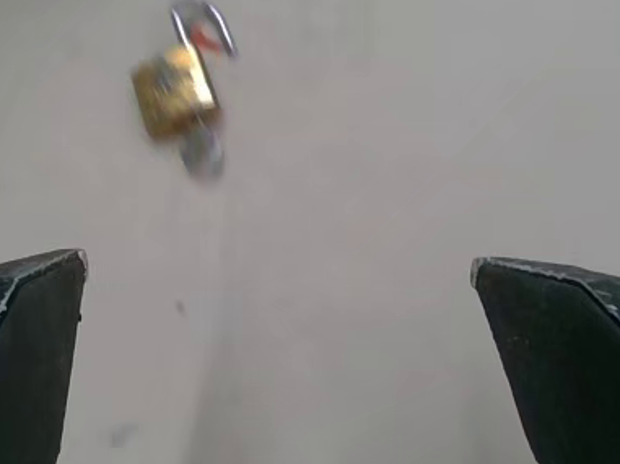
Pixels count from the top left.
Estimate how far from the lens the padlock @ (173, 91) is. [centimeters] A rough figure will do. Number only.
20
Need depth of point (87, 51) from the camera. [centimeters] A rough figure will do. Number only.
21
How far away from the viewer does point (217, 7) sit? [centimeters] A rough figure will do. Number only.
22
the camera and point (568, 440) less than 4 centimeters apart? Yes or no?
No
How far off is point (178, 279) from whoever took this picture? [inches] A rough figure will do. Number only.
7
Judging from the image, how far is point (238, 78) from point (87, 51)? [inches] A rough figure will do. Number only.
2
